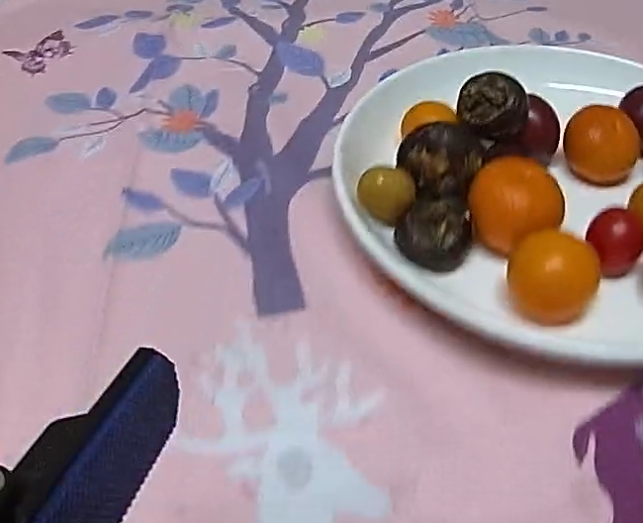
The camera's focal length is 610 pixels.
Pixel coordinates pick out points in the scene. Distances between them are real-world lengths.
| distance between the spot at pixel (518, 32) and the spot at pixel (433, 15) | 72 millimeters |
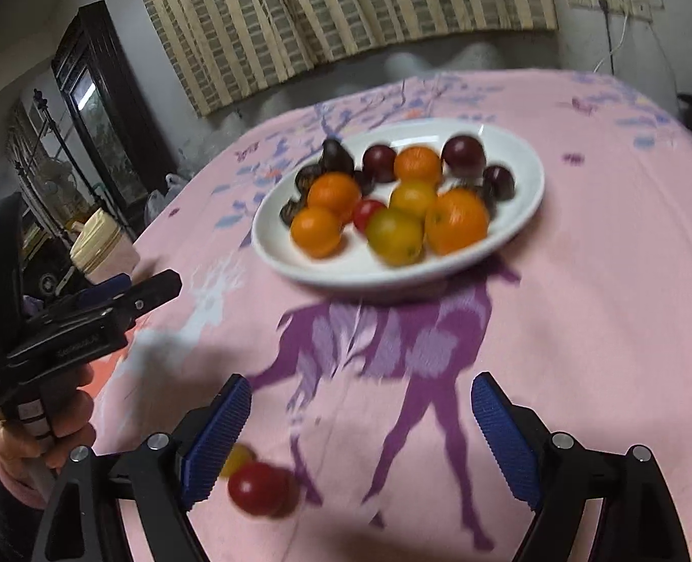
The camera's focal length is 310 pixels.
| distance between the spot at pixel (302, 415) and the spot at pixel (283, 71) | 1068 millimeters |
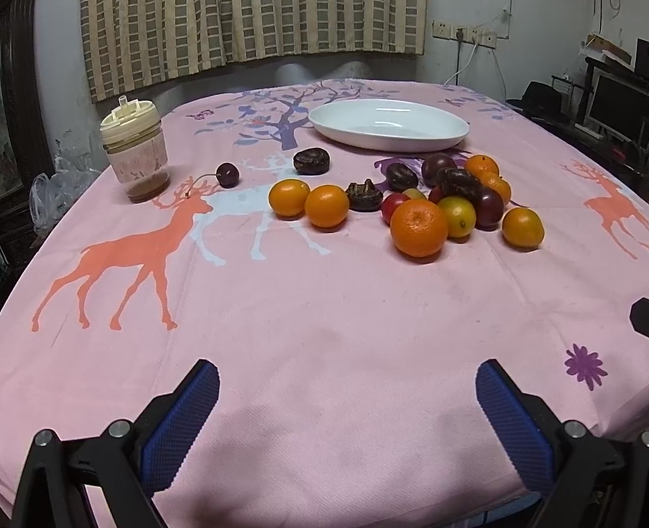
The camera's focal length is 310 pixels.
| distance between the spot at pixel (504, 378) and the spot at pixel (529, 52) | 1764 millimeters |
